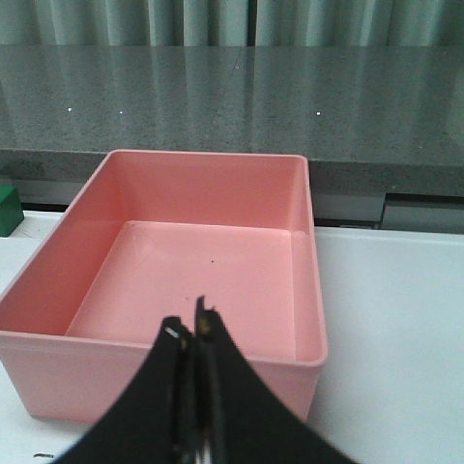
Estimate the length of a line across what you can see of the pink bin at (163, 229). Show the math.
Actual size ≈ 23.9 cm
Edge pixels: (8, 287), (318, 282)
Apparent size = √((318 − 8)² + (287 − 282)²) = 310 px
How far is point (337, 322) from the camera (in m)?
0.468
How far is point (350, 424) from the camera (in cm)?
37.4
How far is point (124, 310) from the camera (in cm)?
48.4
